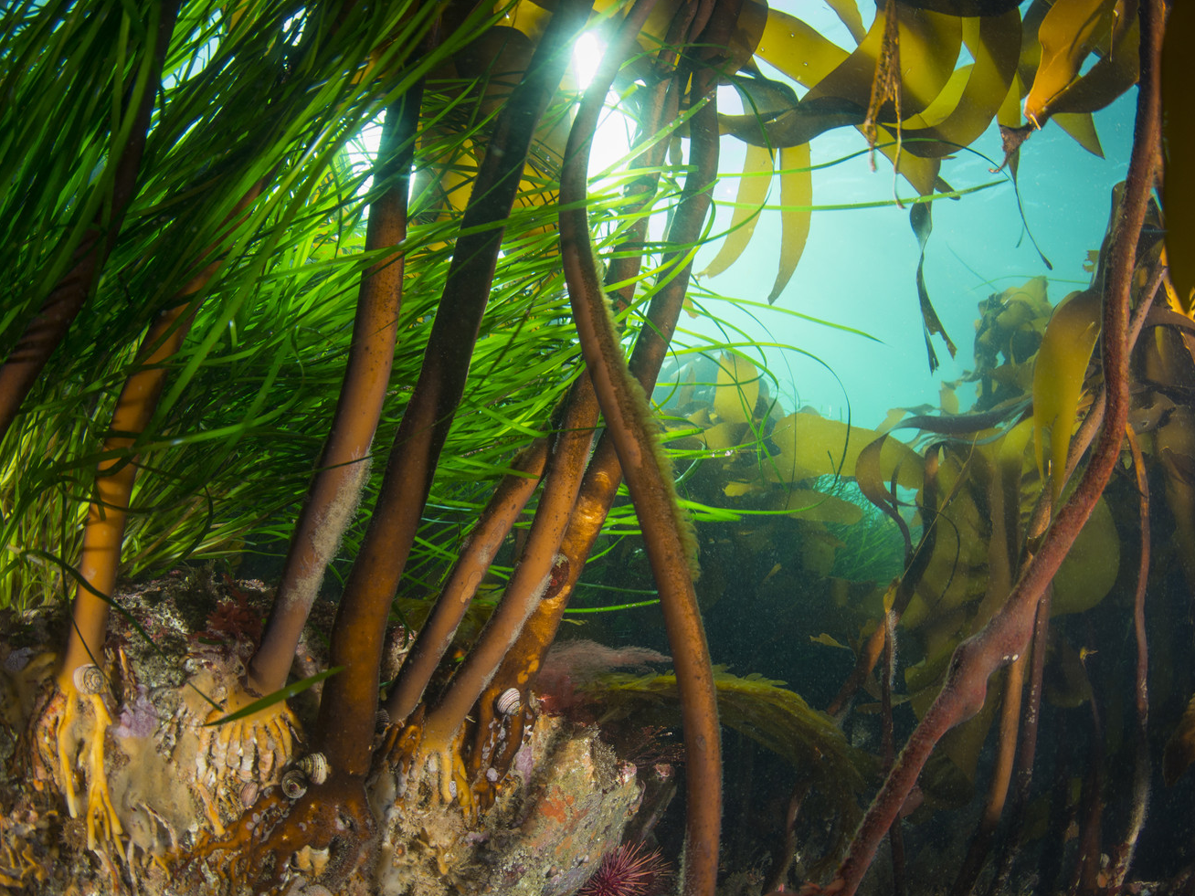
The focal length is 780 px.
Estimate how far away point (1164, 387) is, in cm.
129.6
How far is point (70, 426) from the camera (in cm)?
90.0
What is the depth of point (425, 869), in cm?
89.4
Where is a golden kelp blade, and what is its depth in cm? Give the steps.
Pixel: (1063, 375)
Edges: (1057, 505), (1076, 291)
Size in pixels = √((1076 - 1057)² + (505 - 291)²) = 215 px
Actual size ≈ 28.3 cm
Distance = focal length · actual size / size in pixels = 780 · 28.3 / 215 = 102.7 cm
